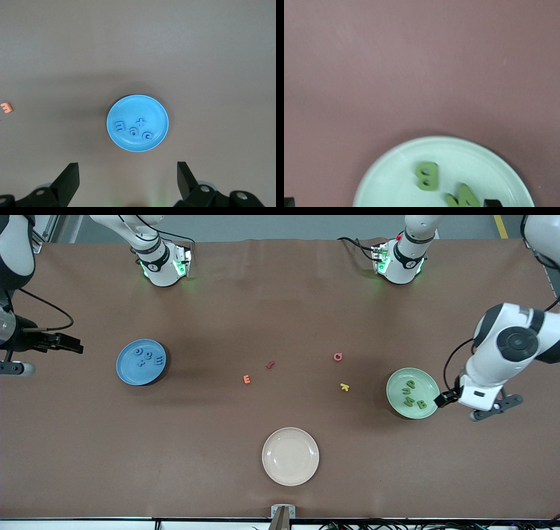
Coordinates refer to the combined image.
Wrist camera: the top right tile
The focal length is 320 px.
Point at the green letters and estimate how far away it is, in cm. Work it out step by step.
Pixel: (428, 176)
Edge pixels: (426, 189), (427, 161)
Size in pixels = √((427 - 426)² + (189 - 161)²) = 28 px
True size ≈ 3.3 cm
Depth = focal length × true size / size in pixels = 320 × 3.3 / 28 = 37.7 cm
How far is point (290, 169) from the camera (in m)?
0.403
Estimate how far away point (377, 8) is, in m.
0.380
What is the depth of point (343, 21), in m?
0.388
